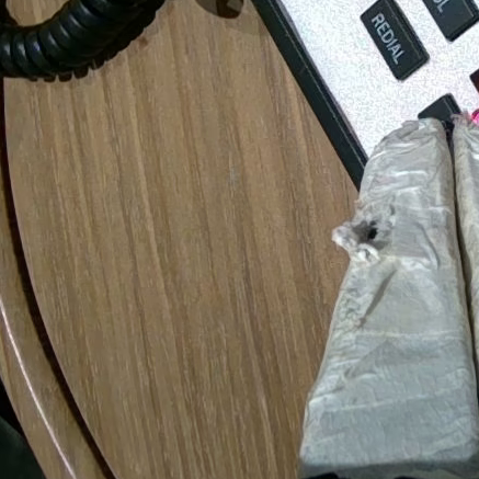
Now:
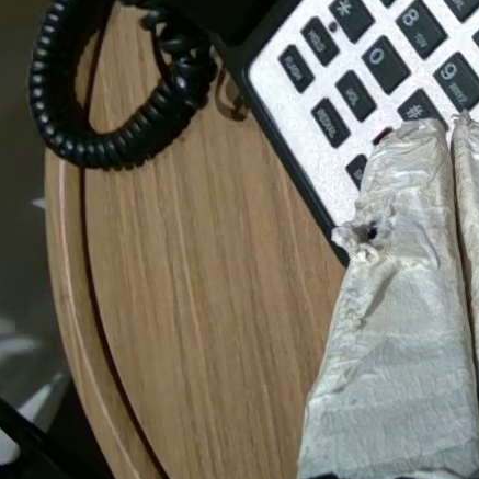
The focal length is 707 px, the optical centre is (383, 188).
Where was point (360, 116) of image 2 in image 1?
[449, 32]
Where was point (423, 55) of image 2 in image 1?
out of view
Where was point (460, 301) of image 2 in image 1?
on the gripper
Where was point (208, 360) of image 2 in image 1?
[182, 353]
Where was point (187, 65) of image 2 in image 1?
out of view
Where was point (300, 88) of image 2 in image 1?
out of view
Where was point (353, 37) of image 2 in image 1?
out of view
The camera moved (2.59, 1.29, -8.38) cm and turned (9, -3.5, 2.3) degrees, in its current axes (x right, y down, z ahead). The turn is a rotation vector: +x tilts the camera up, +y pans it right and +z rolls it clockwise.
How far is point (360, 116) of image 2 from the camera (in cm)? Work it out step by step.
Match in image 1: (449, 32)
Lens distortion: small
Corrected for the turn = (449, 32) rotated by (-9, 3.5, -2.3) degrees = (487, 141)
Parallax in x = 487 - 360 = 127 px
Pixels from centre = 487 - 383 = 104 px
Depth = (focal length * move right - pixels from centre * move ahead) / parallax = (707 * 2.59 - 104 * (-8.38)) / 127 = (1831.13 - (-871.52)) / 127 = 2702.65 / 127 = 21.3 cm
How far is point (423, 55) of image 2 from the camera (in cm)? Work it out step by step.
Match in image 1: out of view, so can't triangulate
Depth ~ 19.7 cm
